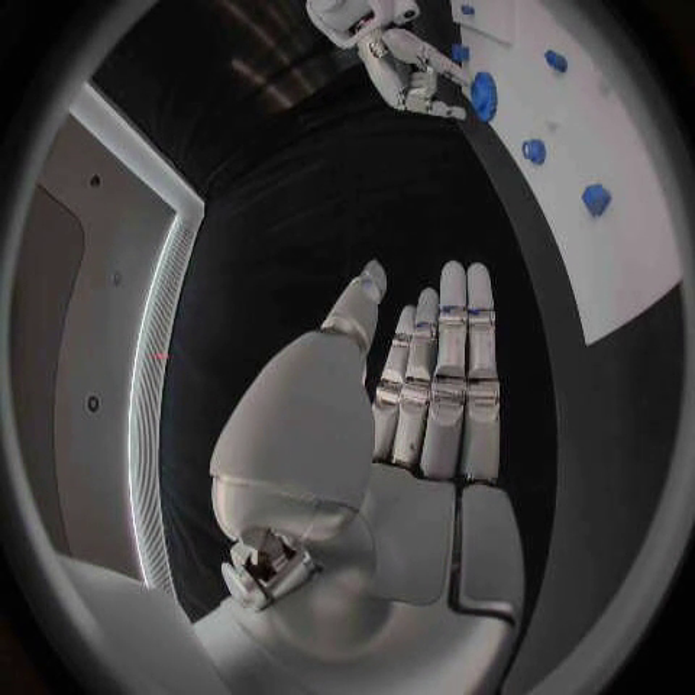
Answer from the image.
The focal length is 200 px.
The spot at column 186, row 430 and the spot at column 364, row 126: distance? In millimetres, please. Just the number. 1776
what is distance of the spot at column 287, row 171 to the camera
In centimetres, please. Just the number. 106.8
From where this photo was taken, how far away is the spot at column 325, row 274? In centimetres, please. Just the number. 75.5
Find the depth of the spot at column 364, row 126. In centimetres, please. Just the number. 98.4
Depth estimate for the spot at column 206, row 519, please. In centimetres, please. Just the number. 61.3
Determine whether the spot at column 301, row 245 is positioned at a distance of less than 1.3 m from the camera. yes
